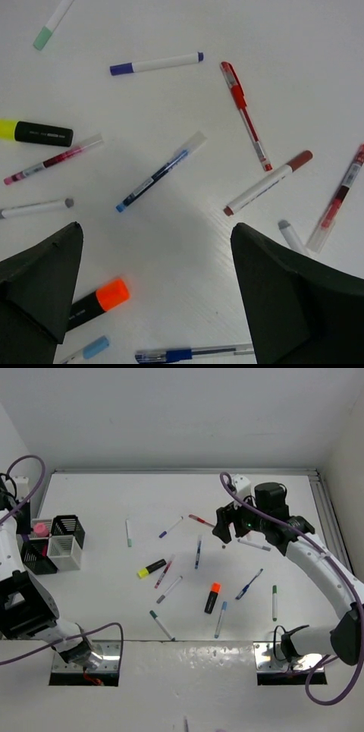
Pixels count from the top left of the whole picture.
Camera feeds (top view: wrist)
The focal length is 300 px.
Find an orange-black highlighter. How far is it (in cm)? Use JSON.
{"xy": [97, 299], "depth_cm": 34.6}
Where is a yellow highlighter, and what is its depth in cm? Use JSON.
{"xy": [33, 133], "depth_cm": 38.2}
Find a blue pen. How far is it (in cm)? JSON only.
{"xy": [161, 173], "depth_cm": 36.6}
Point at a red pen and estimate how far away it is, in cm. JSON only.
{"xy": [246, 115], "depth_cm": 36.6}
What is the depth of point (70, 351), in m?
0.356
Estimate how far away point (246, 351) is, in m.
0.333
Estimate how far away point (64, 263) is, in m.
0.118
